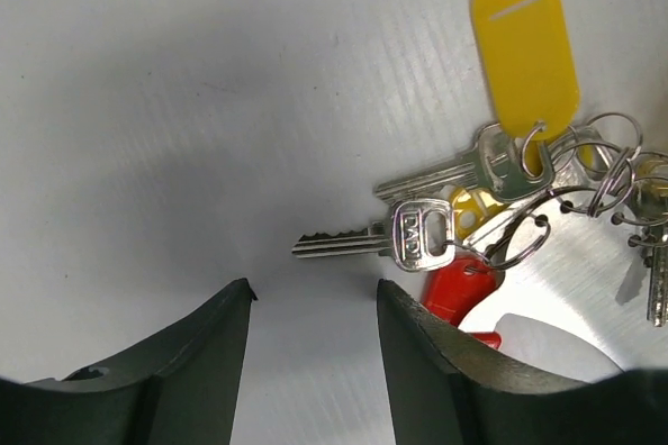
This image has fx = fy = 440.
(1) Of the silver key located at x=402, y=238 and the yellow tag located at x=520, y=25, how many sit further left in the photo than the yellow tag located at x=520, y=25: one or none?
Solution: One
(2) Suppose a toss meant for the yellow tag located at x=520, y=25 hit the silver key located at x=402, y=238 instead. Did it go wide to the left or right of the target, as seen by the camera?
Solution: Left
